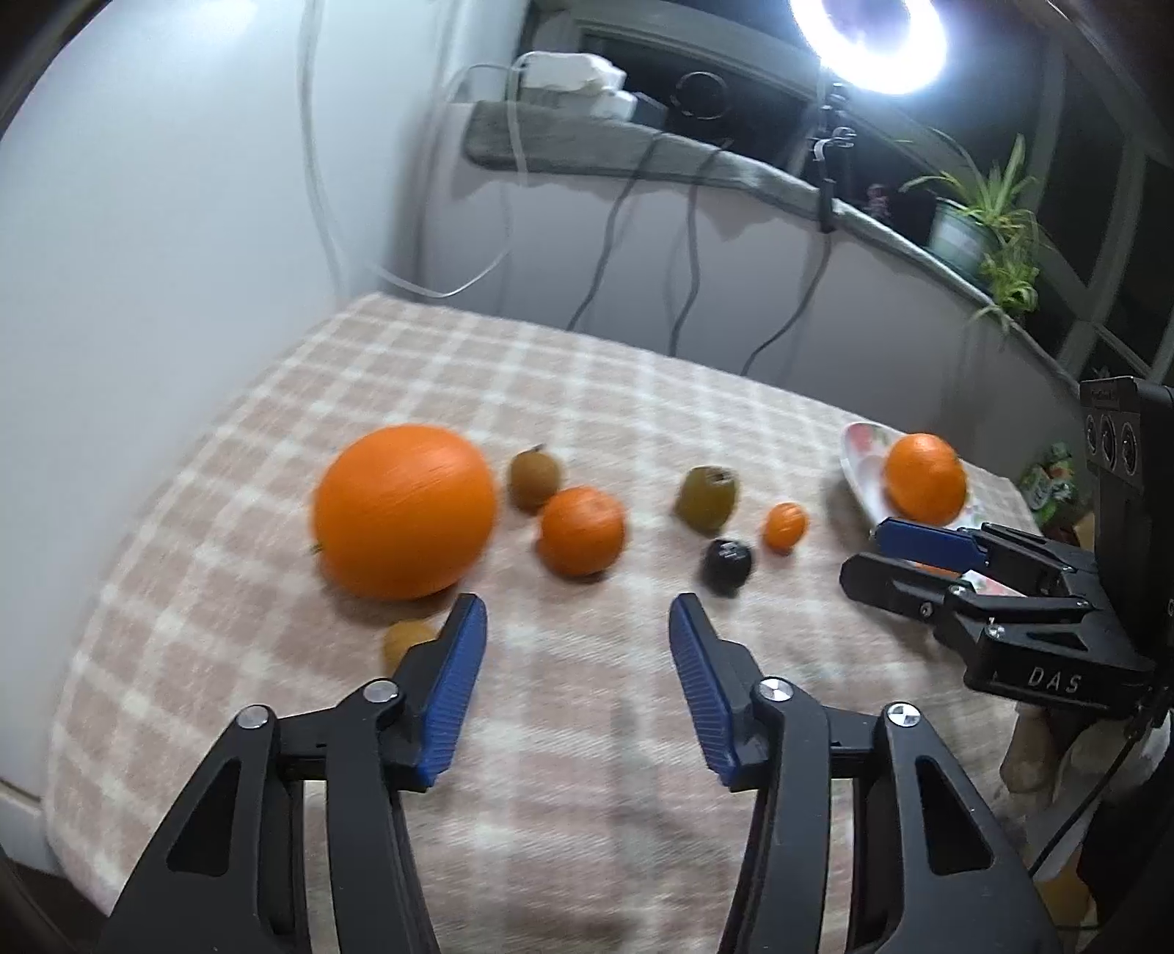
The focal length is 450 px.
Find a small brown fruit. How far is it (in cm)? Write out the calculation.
Pixel: (536, 475)
Edges: (510, 499), (553, 457)
Size in pixels = √((553 − 510)² + (499 − 457)²) = 60 px
Real size ≈ 2.8 cm
Depth = focal length × real size ÷ size in pixels = 450 × 2.8 ÷ 60 = 21.0 cm
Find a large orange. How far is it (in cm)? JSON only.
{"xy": [405, 508], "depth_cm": 14.0}
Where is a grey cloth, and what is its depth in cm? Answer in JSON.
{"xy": [560, 144], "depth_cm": 37.9}
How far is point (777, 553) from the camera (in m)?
0.229
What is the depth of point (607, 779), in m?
0.131
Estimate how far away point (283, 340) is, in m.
0.269
